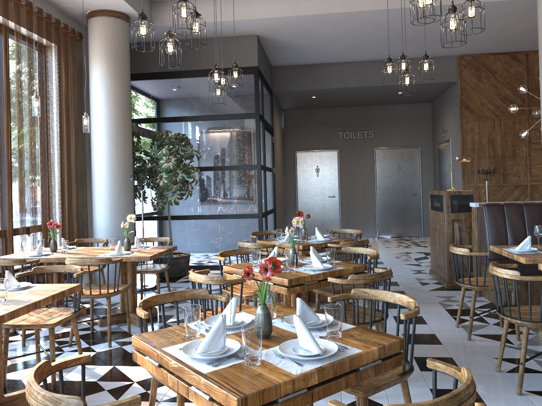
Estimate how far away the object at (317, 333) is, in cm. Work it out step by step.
Edge pixels: (262, 357), (361, 350)
True size ≈ 38.8 cm
Apparent size = √((361 - 262)² + (357 - 350)²) = 99 px
Focal length ≈ 470 px
Distance = focal length × true size / apparent size = 470 × 38.8 / 99 = 184.2 cm
